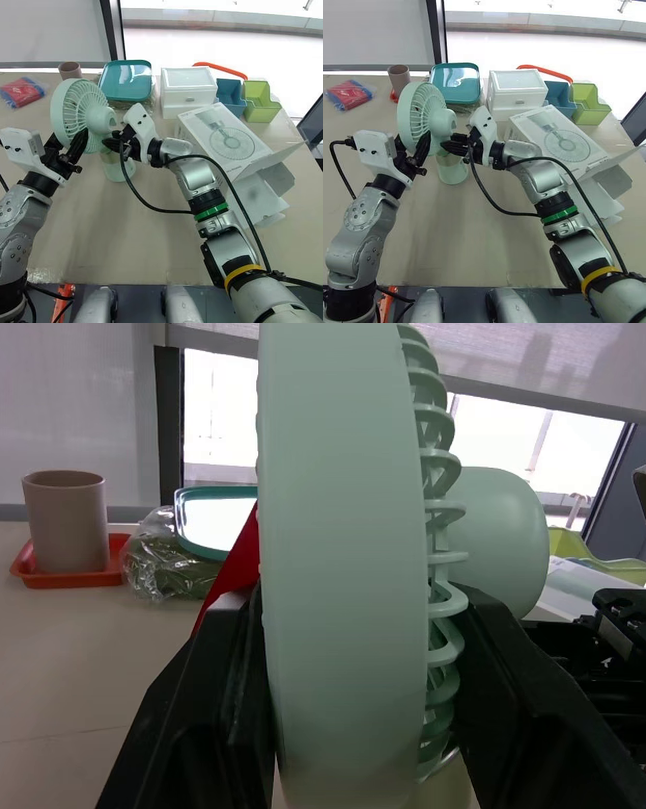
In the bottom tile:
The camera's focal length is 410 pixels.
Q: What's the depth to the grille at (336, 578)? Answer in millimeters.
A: approx. 57 millimeters
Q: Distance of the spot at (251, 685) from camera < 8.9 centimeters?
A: yes
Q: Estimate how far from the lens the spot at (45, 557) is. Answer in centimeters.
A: approx. 39.8 centimeters
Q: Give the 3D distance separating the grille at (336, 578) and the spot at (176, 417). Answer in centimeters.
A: approx. 66.9 centimeters
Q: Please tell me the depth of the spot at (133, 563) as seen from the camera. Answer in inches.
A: approx. 14.9 inches
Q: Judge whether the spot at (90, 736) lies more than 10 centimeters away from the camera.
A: yes
